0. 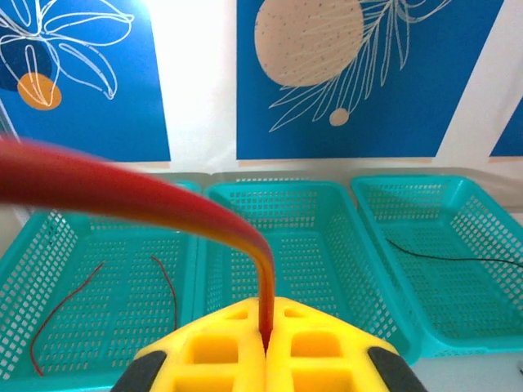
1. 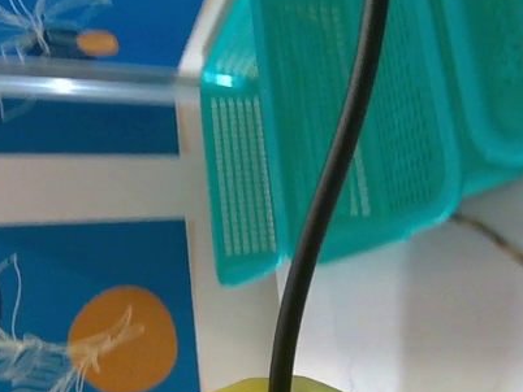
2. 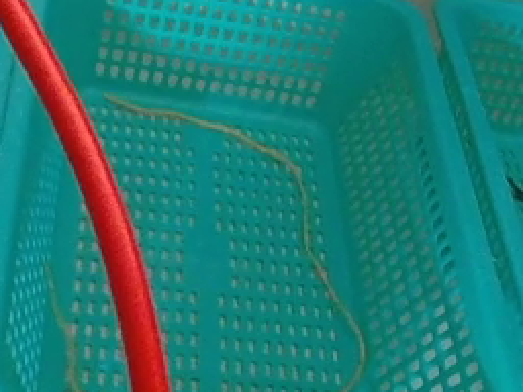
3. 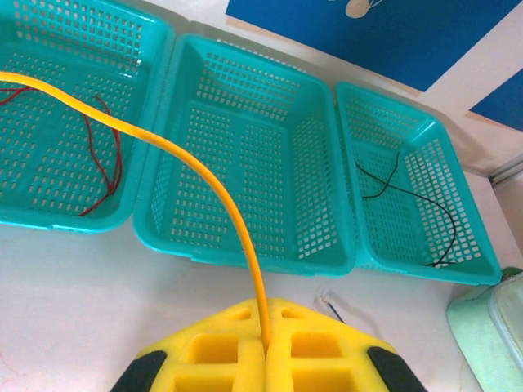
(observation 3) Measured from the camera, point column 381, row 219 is 0.590 m away.
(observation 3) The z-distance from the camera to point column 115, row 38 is 0.484 m.
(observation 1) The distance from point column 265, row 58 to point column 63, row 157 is 0.414 m.
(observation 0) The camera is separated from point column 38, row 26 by 0.451 m.
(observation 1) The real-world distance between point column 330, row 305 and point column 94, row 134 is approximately 0.474 m.
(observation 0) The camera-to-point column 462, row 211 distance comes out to 0.648 m.
